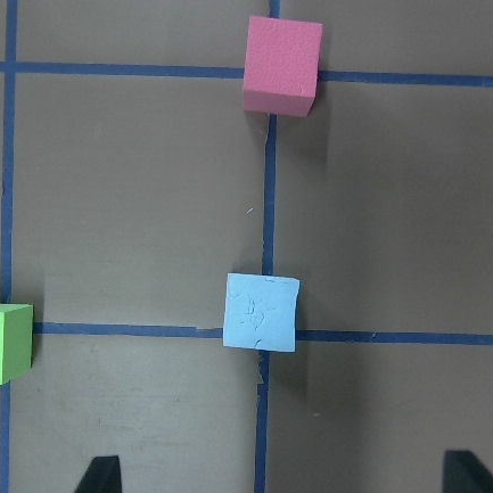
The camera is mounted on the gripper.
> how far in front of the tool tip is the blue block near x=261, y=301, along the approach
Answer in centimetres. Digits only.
27.0
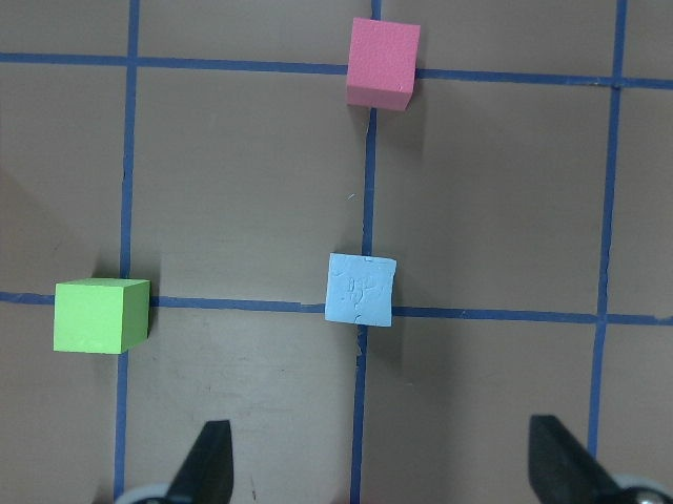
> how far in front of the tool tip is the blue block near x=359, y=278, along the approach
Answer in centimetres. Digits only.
27.1
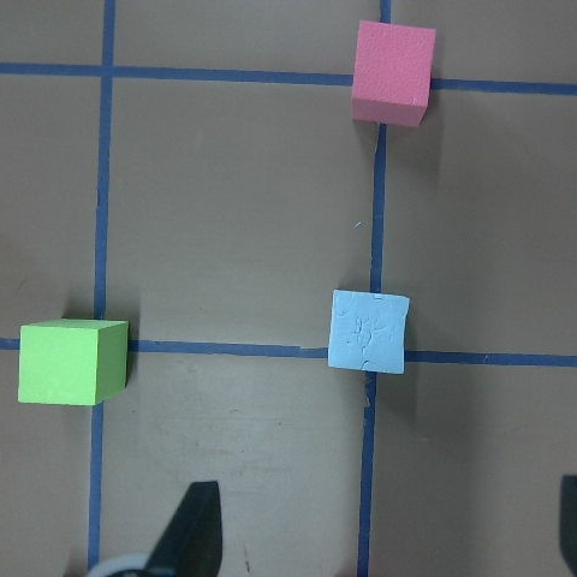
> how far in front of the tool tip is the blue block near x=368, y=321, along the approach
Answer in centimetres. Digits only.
27.1
